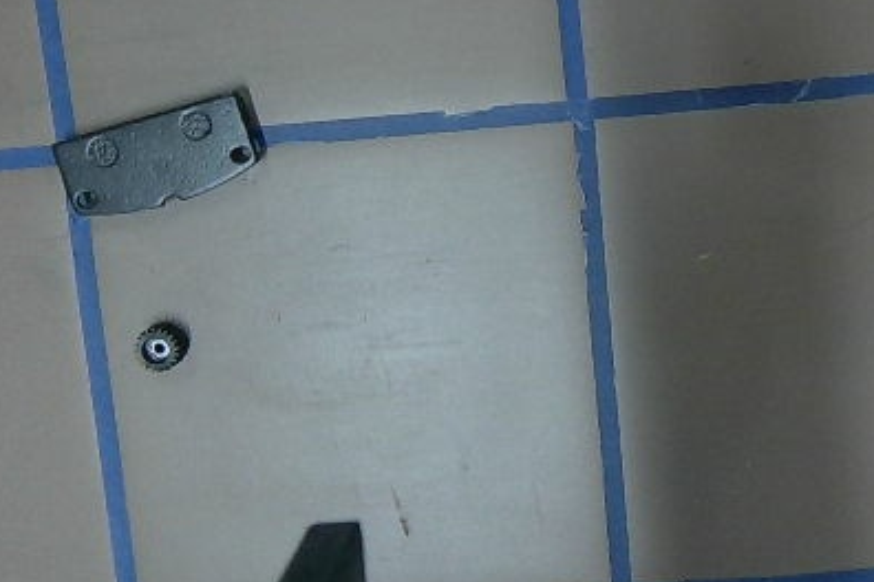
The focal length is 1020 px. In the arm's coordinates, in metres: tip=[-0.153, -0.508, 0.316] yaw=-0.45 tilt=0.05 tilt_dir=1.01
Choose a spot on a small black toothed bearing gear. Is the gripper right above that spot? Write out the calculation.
Small black toothed bearing gear: at (166, 342)
Spot straight below the gripper: (619, 251)
Error right in the image ≈ -0.212 m
Error up in the image ≈ -0.039 m
Image right, in the arm's axes = (cos(yaw), sin(yaw)) = (cos(-0.45), sin(-0.45)) = (0.900, -0.435)
Image up, in the arm's axes = (-sin(yaw), cos(yaw)) = (0.435, 0.900)
Move = error right × image right + error up × image up = -0.212 × (0.900, -0.435) + (-0.039) × (0.435, 0.900) = (-0.208, 0.057) m
Goal = tip + move = (-0.153, -0.508) + (-0.208, 0.057) = (-0.361, -0.451) m
Length of the move = √((-0.208)² + 0.057²) = 0.216 m
Lined up (within 0.02 m)? 0.216 ≥ 0.02, so no
